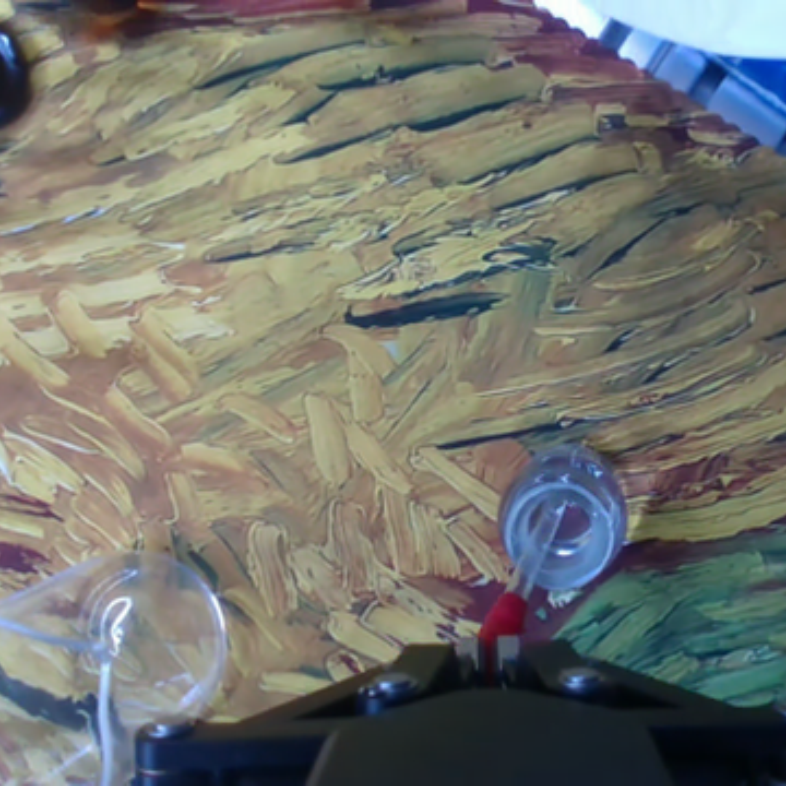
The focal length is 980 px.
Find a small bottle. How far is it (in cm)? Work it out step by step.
Position in the image: (564, 516)
Edges: (503, 528), (626, 507)
Apparent size = sqrt((626 - 503)^2 + (528 - 507)^2) = 125 px
True size: about 4.2 cm
Depth = focal length * true size / apparent size = 980 * 4.2 / 125 = 32.9 cm
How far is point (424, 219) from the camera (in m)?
0.394
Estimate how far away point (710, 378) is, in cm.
38.6
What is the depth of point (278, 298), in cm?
40.2
